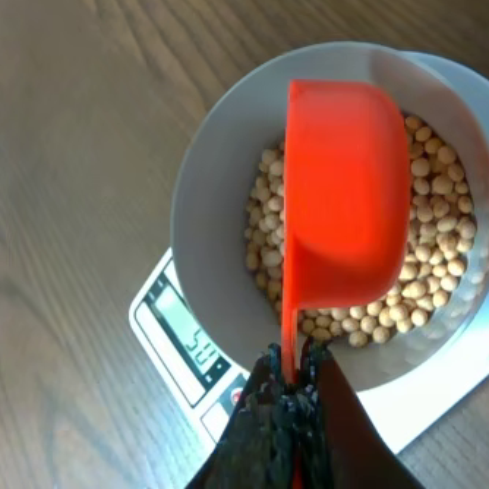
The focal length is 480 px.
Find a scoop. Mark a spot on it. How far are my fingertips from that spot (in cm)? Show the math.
Where the fingertips would meet: pixel (281, 397), depth ≈ 9.5 cm
Scoop: pixel (347, 164), depth ≈ 10.7 cm
Ahead = object depth − fingertip depth = 10.7 − 9.5 = 1.2 cm
Right of the fingertips ≈ 1.5 cm
Down from the fingertips ≈ -4.8 cm
Straight-line distance = √(ahead² + right² + down²) = √(1.2² + 1.5² + (-4.8)²) = 5.2 cm
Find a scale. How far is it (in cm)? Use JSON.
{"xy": [204, 376], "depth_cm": 25.1}
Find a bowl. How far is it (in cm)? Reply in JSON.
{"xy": [239, 131], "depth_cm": 19.4}
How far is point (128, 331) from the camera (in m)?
0.301
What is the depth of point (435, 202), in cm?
17.6
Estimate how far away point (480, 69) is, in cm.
21.9
